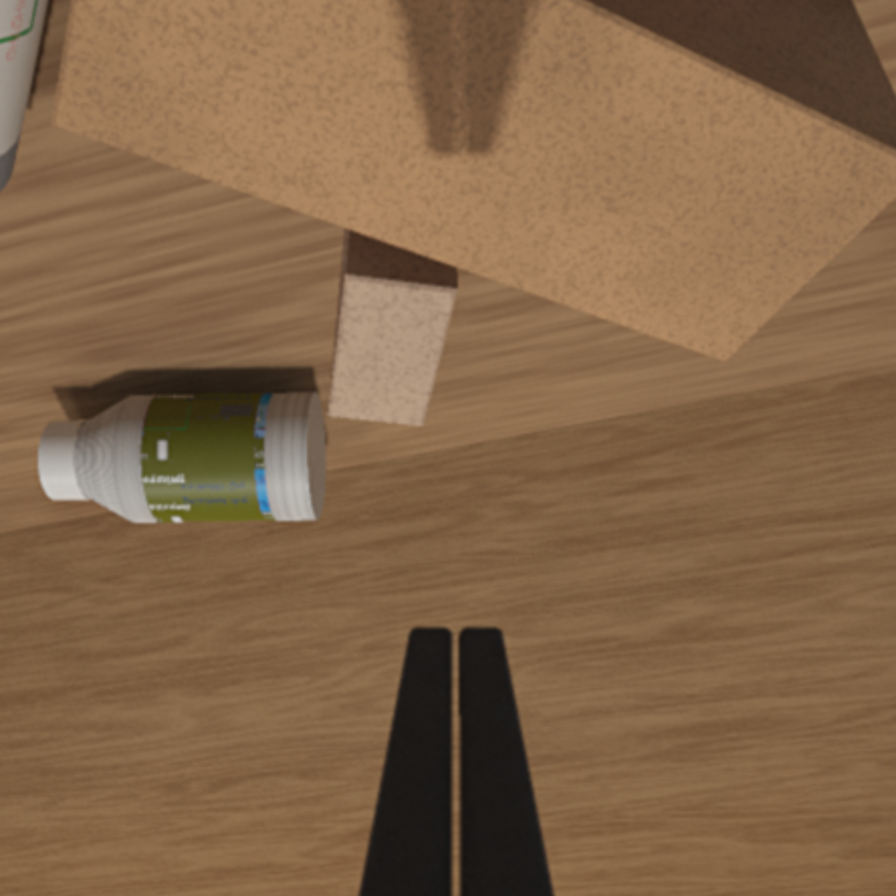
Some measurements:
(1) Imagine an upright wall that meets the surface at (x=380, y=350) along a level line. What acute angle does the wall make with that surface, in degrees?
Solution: 90
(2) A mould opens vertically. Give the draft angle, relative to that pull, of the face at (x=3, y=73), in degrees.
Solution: 31
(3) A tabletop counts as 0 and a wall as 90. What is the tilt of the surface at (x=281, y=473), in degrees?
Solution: 39
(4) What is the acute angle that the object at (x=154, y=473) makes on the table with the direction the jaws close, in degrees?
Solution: 1
